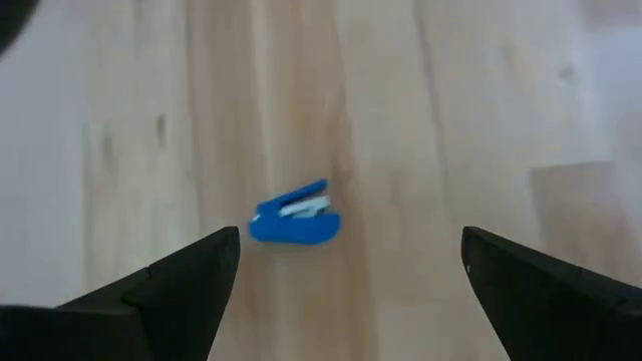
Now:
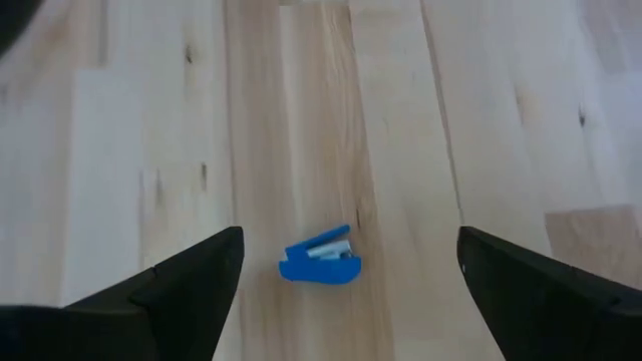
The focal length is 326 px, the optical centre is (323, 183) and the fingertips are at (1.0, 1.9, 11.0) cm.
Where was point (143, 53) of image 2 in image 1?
out of view
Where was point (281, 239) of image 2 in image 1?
[250, 195]
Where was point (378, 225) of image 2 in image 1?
[358, 183]
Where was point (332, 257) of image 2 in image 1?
[307, 215]
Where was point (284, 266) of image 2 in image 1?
[254, 225]
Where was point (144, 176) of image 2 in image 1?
[90, 129]
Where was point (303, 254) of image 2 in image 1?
[276, 210]
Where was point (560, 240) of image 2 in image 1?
[543, 196]
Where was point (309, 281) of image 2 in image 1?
[281, 241]
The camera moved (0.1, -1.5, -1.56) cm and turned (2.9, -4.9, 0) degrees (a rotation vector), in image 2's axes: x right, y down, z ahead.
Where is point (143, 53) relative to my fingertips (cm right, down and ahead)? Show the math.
In image 1: out of view, so can't triangulate
Estimated depth: about 20.1 cm
Right of the camera = (x - centre x) * depth / focal length = (143 - 323) * 20.1 / 326 = -11.1 cm
Down from the camera = (y - centre y) * depth / focal length = (53 - 183) * 20.1 / 326 = -8.0 cm
Offset = (right, down, depth) - fingertips = (-11.1, -8.0, 20.1) - (1.0, 1.9, 11.0) = (-12.1, -9.9, 9.1) cm
If I closed now, would that point be between the fingertips? no
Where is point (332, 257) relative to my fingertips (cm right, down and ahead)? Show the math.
In image 1: (307, 215)
Lens distortion: small
Without the rotation = (307, 215) rotated by (-2.9, 4.9, 0) degrees = (335, 232)
Shift in y = 232 - 257 = -25 px
Pixels from centre = 232 - 183 = 49 px
Depth = (focal length * move down - pixels from centre * move ahead) / shift = (326 * (-1.5) - 49 * (-1.56)) / (-25) = (-489 - (-76.44)) / (-25) = -412.56 / (-25) = 16.5 cm
Right of the camera = (x - centre x) * depth / focal length = (332 - 323) * 16.5 / 326 = 0.5 cm
Down from the camera = (y - centre y) * depth / focal length = (257 - 183) * 16.5 / 326 = 3.7 cm
Offset = (right, down, depth) - fingertips = (0.5, 3.7, 16.5) - (1.0, 1.9, 11.0) = (-0.5, 1.8, 5.5) cm
If I closed now, would that point be between the fingertips? no
